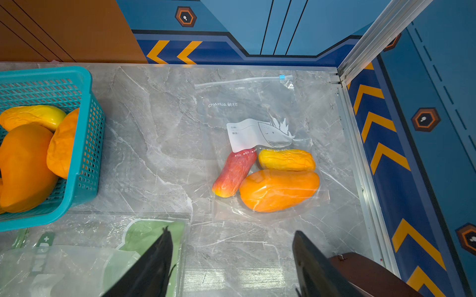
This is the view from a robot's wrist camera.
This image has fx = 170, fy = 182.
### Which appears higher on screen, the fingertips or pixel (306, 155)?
pixel (306, 155)

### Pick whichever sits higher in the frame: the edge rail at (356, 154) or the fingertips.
the edge rail at (356, 154)

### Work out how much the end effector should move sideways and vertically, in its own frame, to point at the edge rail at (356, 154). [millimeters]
right by 307 millimetres, down by 117 millimetres

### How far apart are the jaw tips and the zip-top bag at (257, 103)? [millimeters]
383 millimetres

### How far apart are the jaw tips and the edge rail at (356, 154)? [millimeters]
447 millimetres

